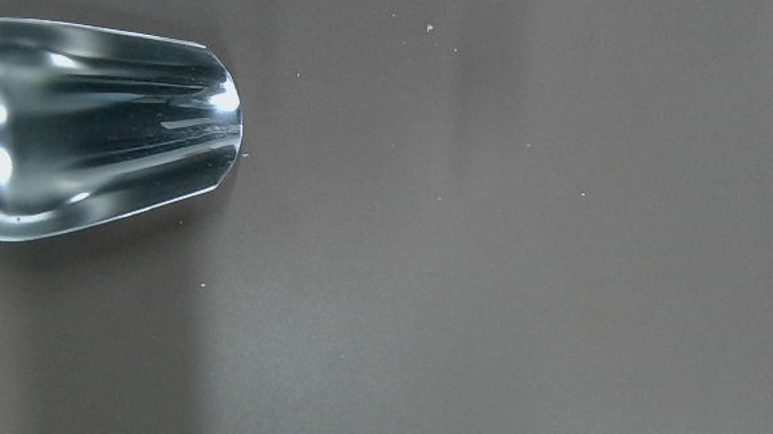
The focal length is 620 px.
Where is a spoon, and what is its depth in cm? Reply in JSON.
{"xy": [56, 127], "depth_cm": 29.5}
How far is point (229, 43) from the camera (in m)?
0.313
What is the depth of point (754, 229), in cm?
34.2
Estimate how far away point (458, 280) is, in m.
0.334
